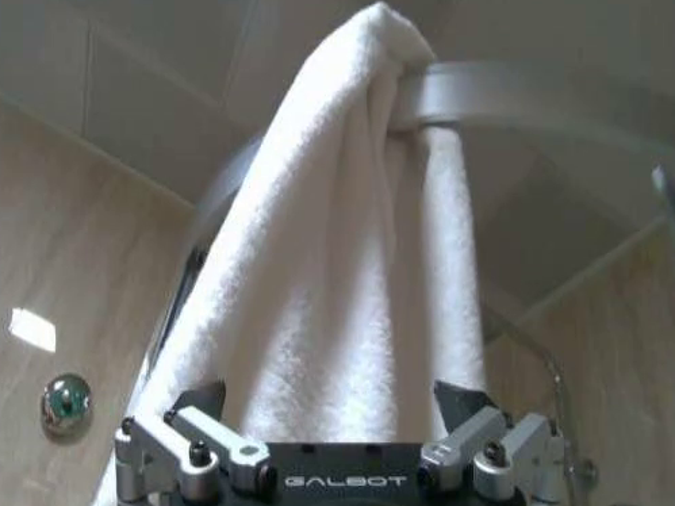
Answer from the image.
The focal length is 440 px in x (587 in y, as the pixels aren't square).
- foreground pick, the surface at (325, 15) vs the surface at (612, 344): the surface at (325, 15)
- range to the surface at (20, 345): 32.7in
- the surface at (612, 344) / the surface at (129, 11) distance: 44.4in
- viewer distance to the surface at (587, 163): 36.2in
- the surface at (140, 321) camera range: 37.6in
